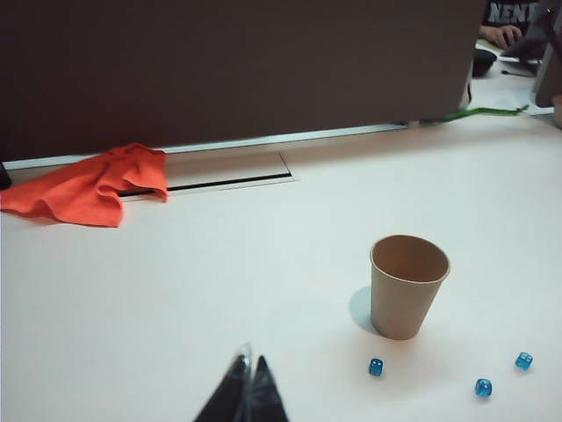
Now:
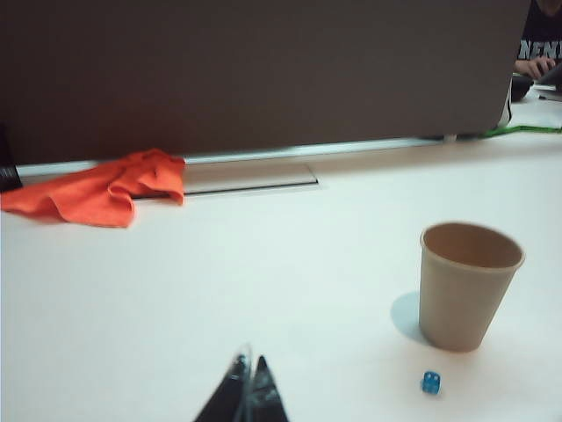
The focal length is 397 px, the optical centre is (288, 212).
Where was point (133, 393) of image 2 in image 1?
[140, 384]
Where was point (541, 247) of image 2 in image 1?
[479, 240]
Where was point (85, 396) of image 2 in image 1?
[101, 388]
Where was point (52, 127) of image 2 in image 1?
[35, 124]
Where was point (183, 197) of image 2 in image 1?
[167, 193]
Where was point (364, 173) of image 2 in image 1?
[334, 163]
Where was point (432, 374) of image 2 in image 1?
[376, 361]
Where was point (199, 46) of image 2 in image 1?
[175, 45]
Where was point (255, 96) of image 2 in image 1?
[230, 90]
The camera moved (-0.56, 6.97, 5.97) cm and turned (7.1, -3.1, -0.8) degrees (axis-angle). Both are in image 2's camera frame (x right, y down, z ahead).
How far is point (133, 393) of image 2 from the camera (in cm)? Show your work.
Same point in image 1: (140, 384)
Lens distortion: small
Without the rotation = (140, 384) rotated by (-7.1, 3.1, 0.8) degrees = (153, 440)
Disparity in y = 440 - 393 = 47 px
Pixels from centre = 440 - 212 = 228 px
Depth = (focal length * move down - pixels from centre * move ahead) / disparity = (397 * 6.97 - 228 * 5.97) / 47 = (2767.09 - 1361.16) / 47 = 1405.93 / 47 = 29.9 cm
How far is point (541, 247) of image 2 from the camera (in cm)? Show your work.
Same point in image 1: (479, 240)
Lens distortion: small
Without the rotation = (479, 240) rotated by (-7.1, 3.1, 0.8) degrees = (509, 295)
Disparity in y = 295 - 247 = 48 px
Pixels from centre = 295 - 212 = 83 px
Depth = (focal length * move down - pixels from centre * move ahead) / disparity = (397 * 6.97 - 83 * 5.97) / 48 = (2767.09 - 495.51) / 48 = 2271.58 / 48 = 47.3 cm
